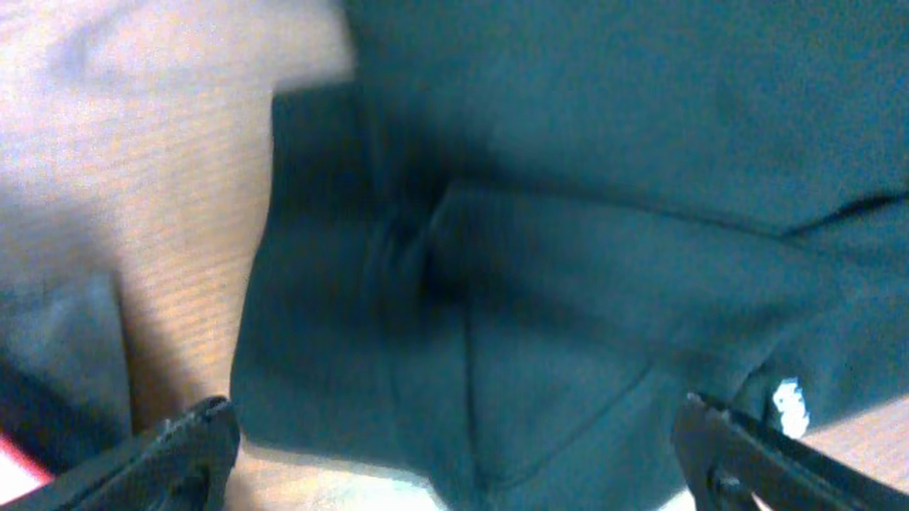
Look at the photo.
Where is the smaller black garment seen at (64, 382) left-right relative to the gripper fingers, and how far? A rough figure will do.

left by 6 inches

How far ahead of the fingertips, along the approach axis, is the fabric seen at (588, 213)? A rough figure will do.

5 inches

Operator question: is the fabric seen at (588, 213) to the gripper's left in this view? Reply YES or NO.

NO

